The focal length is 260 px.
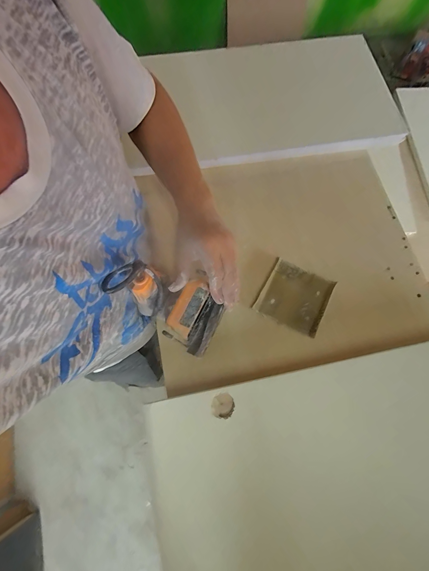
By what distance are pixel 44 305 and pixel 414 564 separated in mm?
555

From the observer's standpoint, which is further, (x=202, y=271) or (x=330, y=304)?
(x=330, y=304)

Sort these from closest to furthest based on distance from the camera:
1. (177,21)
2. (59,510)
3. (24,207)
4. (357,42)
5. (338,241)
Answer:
(24,207) → (338,241) → (357,42) → (59,510) → (177,21)

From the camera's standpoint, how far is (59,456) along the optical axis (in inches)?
46.87

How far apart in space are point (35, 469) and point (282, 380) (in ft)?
4.560

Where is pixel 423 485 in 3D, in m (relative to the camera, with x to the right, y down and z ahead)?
(0.304, 0.292, 0.373)

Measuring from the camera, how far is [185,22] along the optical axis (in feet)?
5.603

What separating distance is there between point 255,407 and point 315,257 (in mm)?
289

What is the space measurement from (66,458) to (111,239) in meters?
1.399

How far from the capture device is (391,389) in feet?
1.344

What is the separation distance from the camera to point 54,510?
1.188 meters

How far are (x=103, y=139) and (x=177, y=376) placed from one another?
0.343 m

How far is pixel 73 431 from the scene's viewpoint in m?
1.246

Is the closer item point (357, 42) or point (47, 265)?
point (47, 265)

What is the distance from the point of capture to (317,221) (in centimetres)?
52.4

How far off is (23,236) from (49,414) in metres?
1.441

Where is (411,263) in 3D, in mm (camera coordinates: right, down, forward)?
(376, -43, 489)

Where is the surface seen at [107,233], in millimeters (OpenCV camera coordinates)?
(-109, -53, 261)

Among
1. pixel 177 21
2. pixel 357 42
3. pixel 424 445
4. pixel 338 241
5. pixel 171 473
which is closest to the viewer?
pixel 171 473

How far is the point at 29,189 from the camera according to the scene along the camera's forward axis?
0.165 m

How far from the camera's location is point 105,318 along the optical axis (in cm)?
30.1

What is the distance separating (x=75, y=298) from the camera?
23.2cm

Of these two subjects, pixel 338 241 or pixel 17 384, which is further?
pixel 338 241
